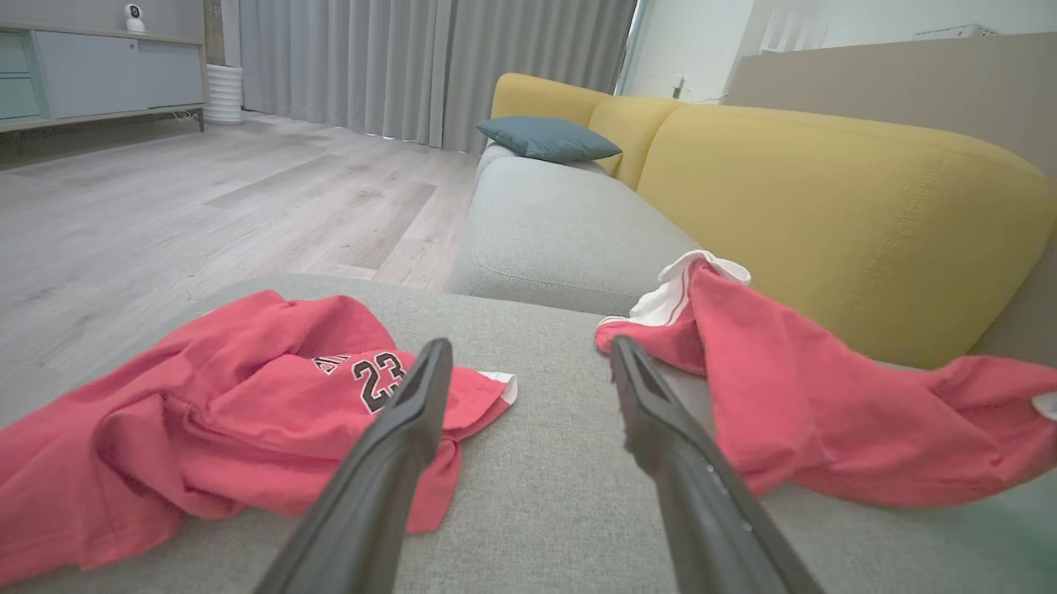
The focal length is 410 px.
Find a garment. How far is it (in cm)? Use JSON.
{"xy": [221, 423], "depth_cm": 18.0}
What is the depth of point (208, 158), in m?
1.932
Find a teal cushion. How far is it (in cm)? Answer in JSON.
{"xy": [548, 139], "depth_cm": 161.1}
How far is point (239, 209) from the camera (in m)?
1.471
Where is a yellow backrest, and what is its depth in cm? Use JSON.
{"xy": [882, 219], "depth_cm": 58.5}
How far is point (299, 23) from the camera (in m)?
3.053
